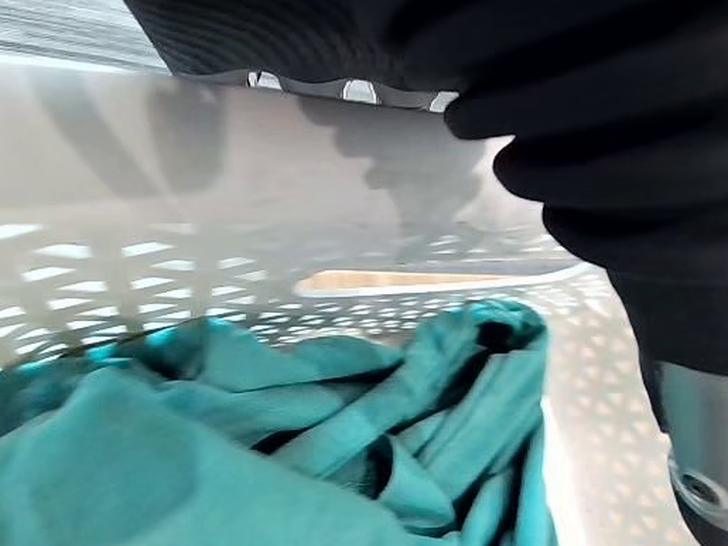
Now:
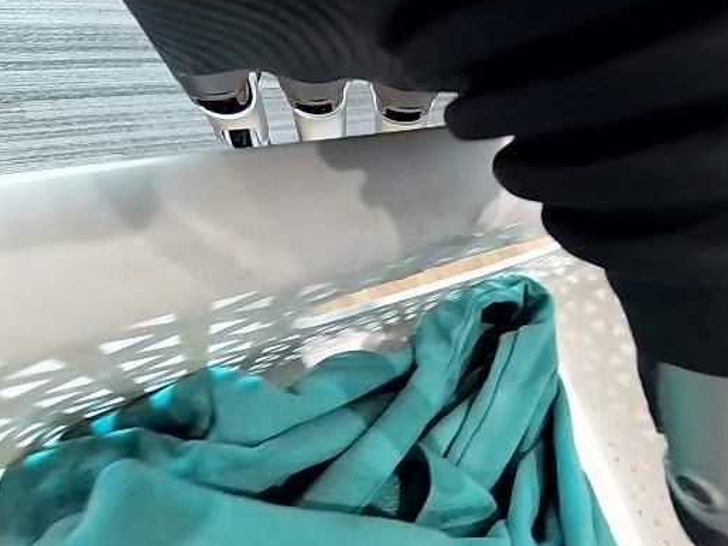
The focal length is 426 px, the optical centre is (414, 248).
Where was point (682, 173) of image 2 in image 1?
on the gripper
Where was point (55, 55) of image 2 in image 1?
hidden
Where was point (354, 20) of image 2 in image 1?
on the gripper
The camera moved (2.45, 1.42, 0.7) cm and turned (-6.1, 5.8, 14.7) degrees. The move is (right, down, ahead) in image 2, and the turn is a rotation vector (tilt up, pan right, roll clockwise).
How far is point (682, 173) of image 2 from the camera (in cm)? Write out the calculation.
Same point in image 1: it moves with the camera, so can't triangulate
Estimated depth ≈ 4.8 cm
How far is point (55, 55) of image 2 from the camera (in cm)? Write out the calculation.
Same point in image 1: hidden, so can't triangulate
Estimated depth ≈ 64.1 cm
